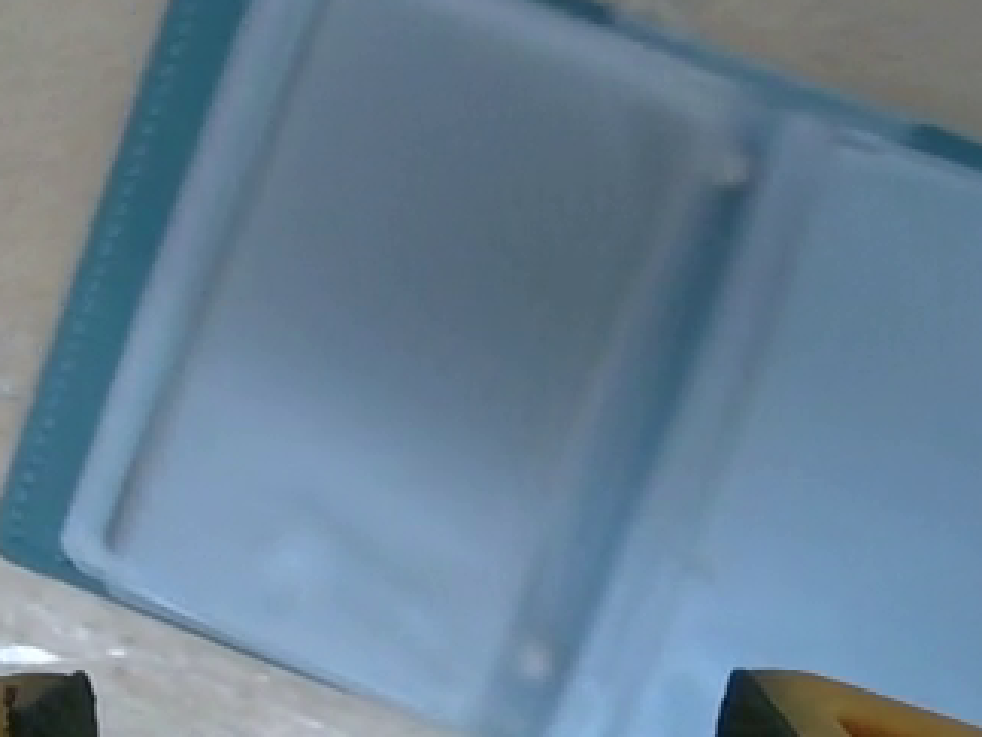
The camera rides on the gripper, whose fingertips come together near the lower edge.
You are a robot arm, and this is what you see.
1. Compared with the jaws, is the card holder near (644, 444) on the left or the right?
Right
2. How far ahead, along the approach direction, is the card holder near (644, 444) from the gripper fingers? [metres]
0.068 m
